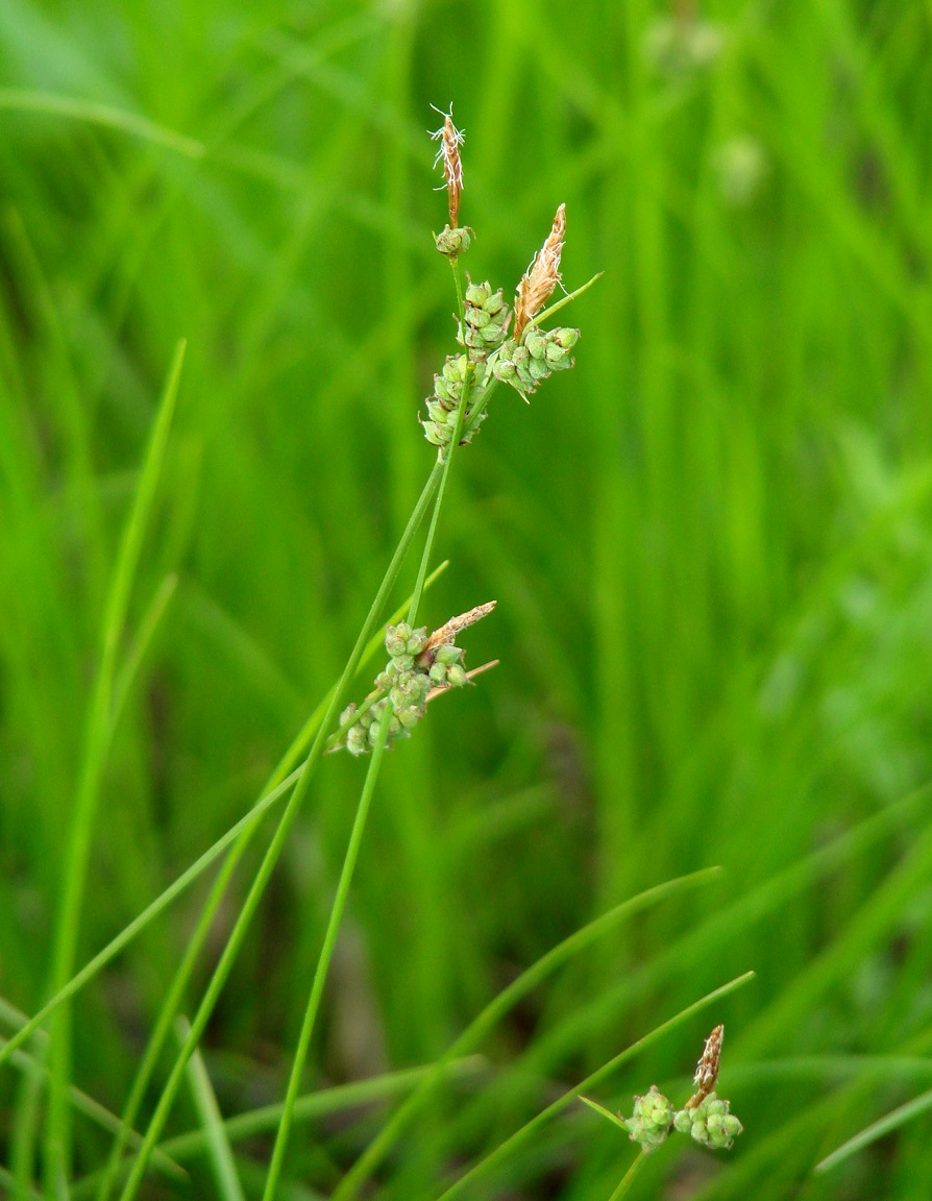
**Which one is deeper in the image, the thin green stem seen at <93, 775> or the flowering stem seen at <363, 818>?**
The thin green stem is the farther one.

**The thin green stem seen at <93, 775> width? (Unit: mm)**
About 3 mm, judging by the image.

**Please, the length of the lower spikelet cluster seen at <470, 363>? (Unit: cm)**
Approximately 1.9 cm.

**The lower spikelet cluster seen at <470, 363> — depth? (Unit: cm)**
I'd say 19.5 cm.

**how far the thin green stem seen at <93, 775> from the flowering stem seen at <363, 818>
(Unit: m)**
That's roughly 0.078 m.

